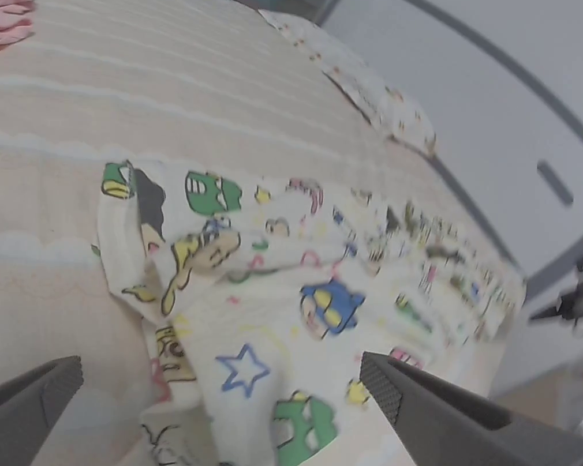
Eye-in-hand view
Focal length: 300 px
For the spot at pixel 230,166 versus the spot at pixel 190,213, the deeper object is the spot at pixel 230,166.
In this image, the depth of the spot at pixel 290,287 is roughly 0.176 m.
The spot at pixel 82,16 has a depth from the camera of 0.268 m.
